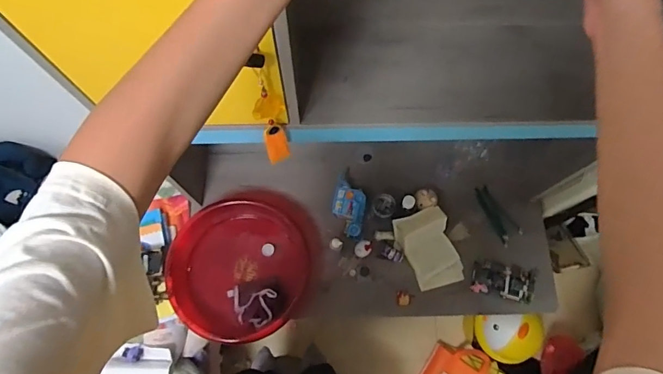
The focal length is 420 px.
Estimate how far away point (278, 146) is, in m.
0.74
